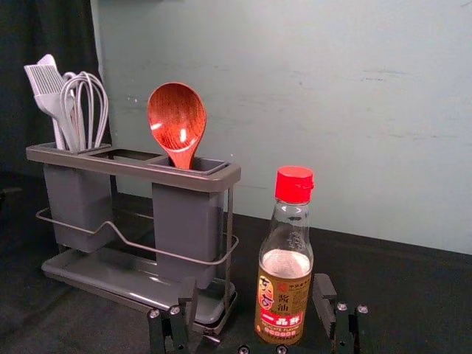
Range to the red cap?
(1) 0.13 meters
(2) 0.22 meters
2

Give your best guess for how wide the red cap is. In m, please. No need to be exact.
0.03 meters

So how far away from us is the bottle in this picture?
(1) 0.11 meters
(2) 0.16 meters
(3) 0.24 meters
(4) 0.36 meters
3

